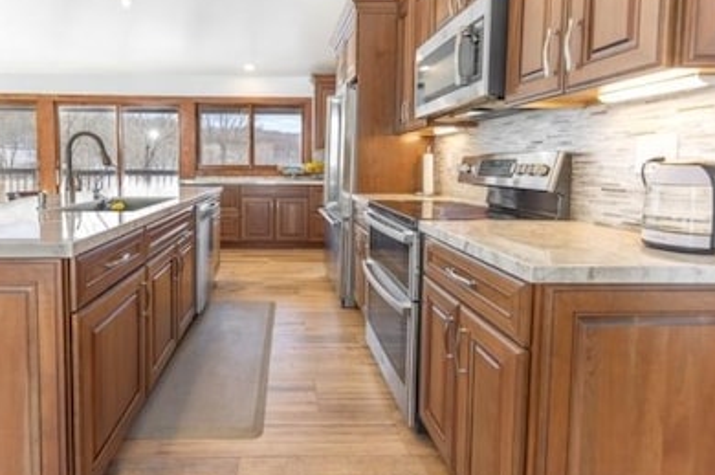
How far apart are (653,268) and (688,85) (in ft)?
1.98

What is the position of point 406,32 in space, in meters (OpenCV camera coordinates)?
(0.31, -1.39, 3.07)

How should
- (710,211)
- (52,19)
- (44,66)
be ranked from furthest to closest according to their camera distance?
(44,66), (52,19), (710,211)

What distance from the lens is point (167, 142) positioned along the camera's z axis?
5964 millimetres

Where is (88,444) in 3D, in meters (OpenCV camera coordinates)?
(-0.82, 0.62, 1.40)

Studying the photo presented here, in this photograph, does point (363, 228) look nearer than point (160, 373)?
No

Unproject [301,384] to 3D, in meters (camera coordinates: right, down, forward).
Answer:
(-0.30, 0.72, 2.43)

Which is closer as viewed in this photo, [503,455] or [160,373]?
[503,455]

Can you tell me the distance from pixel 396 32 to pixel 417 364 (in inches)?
90.3

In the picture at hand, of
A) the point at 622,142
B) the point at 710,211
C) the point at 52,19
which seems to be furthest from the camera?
the point at 52,19

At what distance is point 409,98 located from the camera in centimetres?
301

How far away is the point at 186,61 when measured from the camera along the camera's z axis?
5.31m

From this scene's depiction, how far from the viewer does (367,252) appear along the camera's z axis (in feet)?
9.35

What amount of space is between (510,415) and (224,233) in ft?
16.0

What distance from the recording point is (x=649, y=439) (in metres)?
1.28

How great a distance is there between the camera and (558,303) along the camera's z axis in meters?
1.19

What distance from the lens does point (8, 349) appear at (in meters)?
1.22

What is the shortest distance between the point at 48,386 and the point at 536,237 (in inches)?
58.9

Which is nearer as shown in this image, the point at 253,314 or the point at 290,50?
the point at 253,314

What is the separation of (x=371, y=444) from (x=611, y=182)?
1350 millimetres

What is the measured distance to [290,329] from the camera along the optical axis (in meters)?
3.13

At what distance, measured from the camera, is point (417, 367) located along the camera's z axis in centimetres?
199

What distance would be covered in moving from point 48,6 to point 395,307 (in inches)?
180
